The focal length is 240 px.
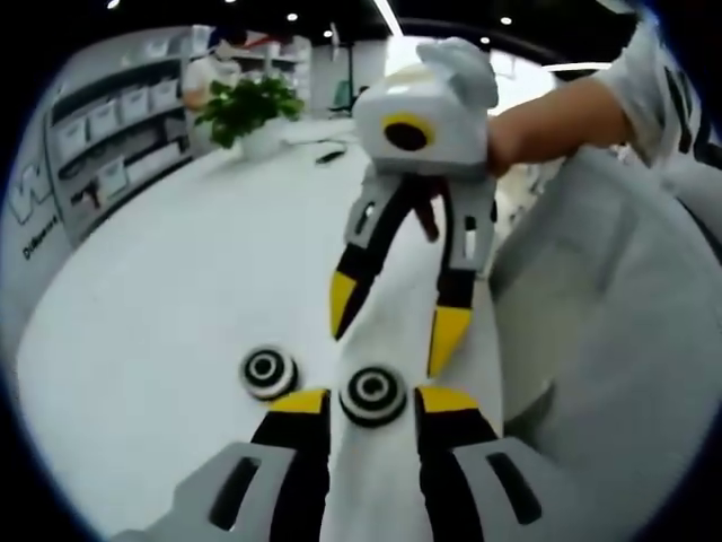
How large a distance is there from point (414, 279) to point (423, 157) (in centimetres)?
14.1

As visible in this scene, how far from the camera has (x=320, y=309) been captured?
212mm

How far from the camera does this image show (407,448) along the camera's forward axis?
125 mm

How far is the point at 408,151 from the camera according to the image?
0.389 ft

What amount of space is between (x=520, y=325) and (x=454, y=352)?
93 mm

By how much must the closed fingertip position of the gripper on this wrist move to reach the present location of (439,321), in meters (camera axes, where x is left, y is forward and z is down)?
(-0.038, 0.019, -0.033)

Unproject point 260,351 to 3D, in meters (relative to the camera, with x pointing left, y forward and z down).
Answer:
(0.079, 0.158, 0.055)

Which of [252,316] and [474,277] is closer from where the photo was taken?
[474,277]

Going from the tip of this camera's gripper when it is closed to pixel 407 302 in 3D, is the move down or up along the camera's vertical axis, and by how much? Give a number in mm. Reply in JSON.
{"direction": "up", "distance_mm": 36}

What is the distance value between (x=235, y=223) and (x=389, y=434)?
0.361 meters

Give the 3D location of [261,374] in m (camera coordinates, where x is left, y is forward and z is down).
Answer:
(0.073, 0.143, 0.066)

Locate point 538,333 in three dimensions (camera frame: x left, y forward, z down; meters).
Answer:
(-0.161, 0.180, 0.053)

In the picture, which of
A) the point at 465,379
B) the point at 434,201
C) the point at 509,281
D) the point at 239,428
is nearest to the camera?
the point at 239,428

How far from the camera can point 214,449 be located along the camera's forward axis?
0.111 m

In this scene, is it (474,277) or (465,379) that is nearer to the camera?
(474,277)

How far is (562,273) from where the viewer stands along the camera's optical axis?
0.563ft

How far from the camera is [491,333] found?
19.1cm

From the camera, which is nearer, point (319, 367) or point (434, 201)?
point (319, 367)

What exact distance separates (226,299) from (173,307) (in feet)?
0.253

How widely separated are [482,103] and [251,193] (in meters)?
0.455

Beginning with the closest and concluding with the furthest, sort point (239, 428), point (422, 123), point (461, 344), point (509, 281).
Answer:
point (422, 123), point (239, 428), point (461, 344), point (509, 281)

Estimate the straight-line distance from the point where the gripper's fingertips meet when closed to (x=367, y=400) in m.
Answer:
0.026

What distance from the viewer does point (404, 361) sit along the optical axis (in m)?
0.175

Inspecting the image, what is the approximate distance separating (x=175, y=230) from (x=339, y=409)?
430mm

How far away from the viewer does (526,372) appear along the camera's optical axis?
174 millimetres

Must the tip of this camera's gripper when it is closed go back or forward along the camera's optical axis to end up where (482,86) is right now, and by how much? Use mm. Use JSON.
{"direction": "back", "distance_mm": 30}

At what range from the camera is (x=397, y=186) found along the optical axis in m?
0.156
